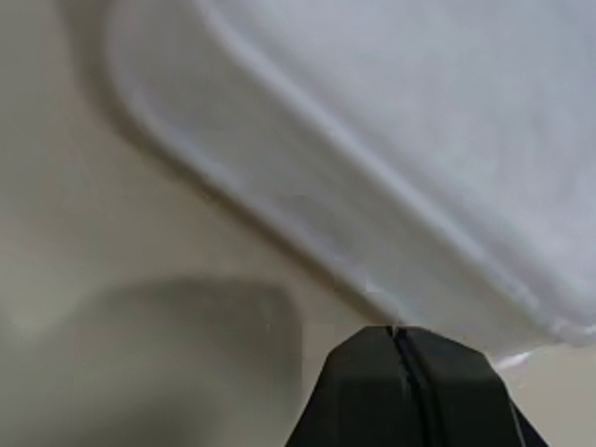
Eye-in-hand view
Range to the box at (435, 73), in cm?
10.3 cm
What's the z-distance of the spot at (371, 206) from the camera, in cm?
10.3 cm
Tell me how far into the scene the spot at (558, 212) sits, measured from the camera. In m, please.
0.109 m
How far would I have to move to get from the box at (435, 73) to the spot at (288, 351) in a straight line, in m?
0.046 m
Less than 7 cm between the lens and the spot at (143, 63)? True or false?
false
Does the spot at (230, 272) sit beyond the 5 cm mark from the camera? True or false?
true
